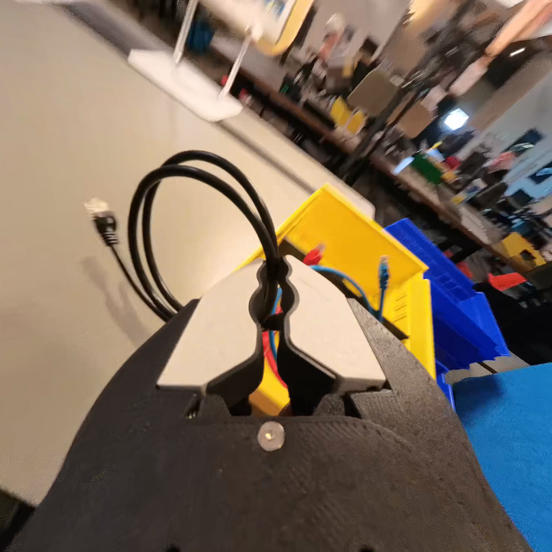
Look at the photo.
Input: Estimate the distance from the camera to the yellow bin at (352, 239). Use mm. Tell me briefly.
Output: Its depth is about 387 mm.
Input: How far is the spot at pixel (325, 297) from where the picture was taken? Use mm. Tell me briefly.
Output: 96 mm from the camera.
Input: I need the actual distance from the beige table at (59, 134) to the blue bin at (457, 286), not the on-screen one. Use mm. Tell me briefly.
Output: 839 mm or so.
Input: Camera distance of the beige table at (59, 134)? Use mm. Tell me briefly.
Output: The depth is 311 mm.
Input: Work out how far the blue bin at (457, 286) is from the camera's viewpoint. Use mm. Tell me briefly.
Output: Somewhere near 598 mm.
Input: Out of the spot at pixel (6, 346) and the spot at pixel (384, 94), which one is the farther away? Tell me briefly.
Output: The spot at pixel (384, 94) is the more distant one.
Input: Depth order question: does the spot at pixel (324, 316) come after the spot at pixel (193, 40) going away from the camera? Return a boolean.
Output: False
